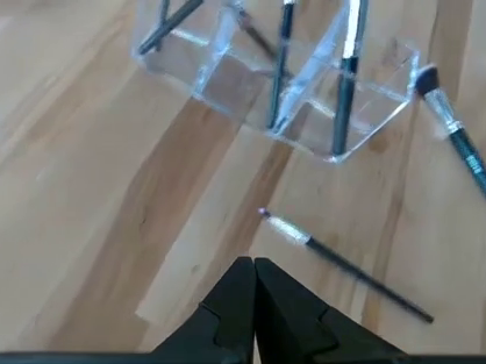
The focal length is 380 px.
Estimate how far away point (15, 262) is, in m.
0.205
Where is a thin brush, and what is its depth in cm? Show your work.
Position in the image: (302, 238)
Endpoints: (259, 213), (433, 319)
Size in the image = sqrt((433 - 259)^2 + (319 - 213)^2) = 204 px
Actual size ≈ 14.3 cm
Depth = focal length * actual size / size in the image = 380 * 14.3 / 204 = 26.6 cm
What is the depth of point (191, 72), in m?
0.292
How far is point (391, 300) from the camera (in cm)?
26.2
